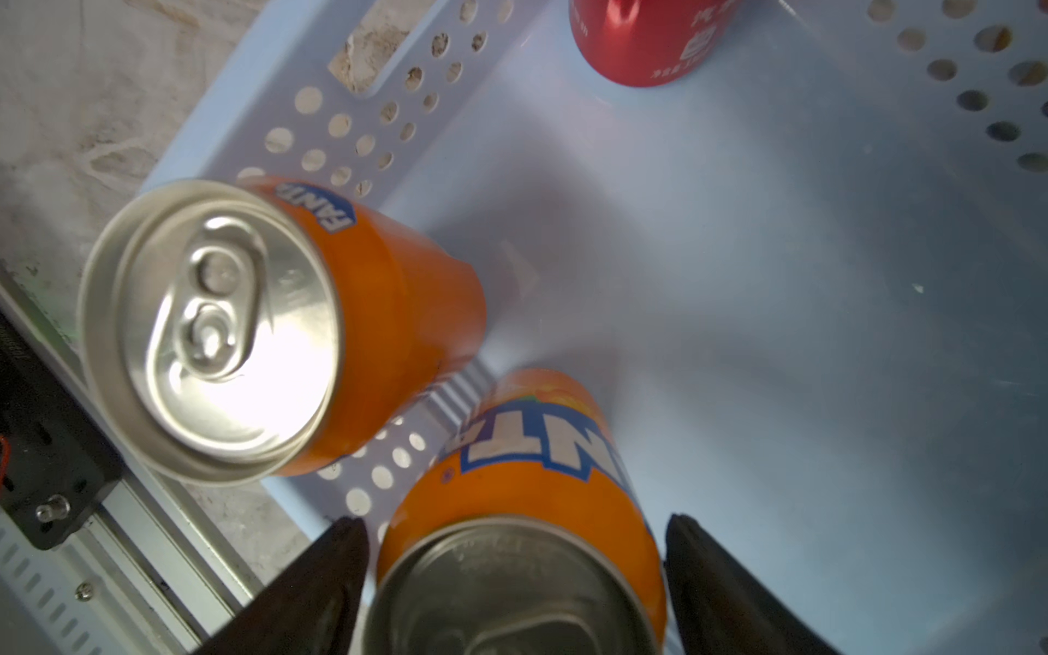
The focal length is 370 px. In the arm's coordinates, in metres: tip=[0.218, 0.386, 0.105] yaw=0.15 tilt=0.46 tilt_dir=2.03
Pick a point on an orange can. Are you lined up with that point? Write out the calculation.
Orange can: at (528, 481)
Going straight down, the gripper lands at: (545, 432)
Error right in the picture: about 0.005 m (as if seen from straight overhead; perspective puts the point's pixel left of the landing spot)
Error up in the picture: about 0.024 m (as if seen from straight overhead; perspective puts the point's pixel below the landing spot)
Picture right, in the arm's axes = (cos(yaw), sin(yaw)) = (cos(0.15), sin(0.15)) = (0.989, 0.149)
Picture up, in the arm's axes = (-sin(yaw), cos(yaw)) = (-0.149, 0.989)
Move = error right * picture right + error up * picture up = 0.005 * (0.989, 0.149) + 0.024 * (-0.149, 0.989) = (0.001, 0.024) m
Goal = tip + move = (0.218, 0.386) + (0.001, 0.024) = (0.219, 0.410) m
Distance to move = sqrt(0.001^2 + 0.024^2) = 0.024 m
Lined up (within 0.02 m)? 0.024 >= 0.02, so no
